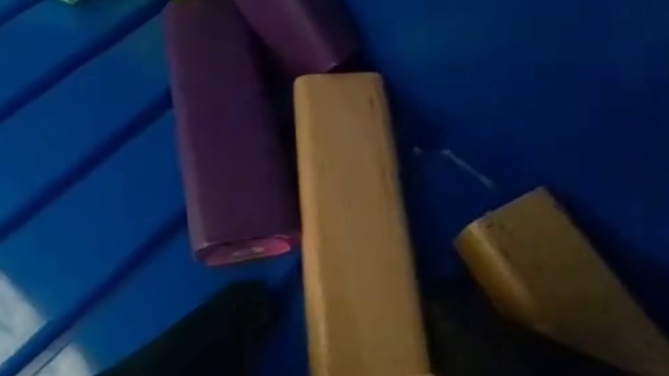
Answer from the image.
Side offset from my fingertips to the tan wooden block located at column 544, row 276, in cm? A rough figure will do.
right 4 cm

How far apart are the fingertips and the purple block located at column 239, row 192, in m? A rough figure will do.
0.04 m

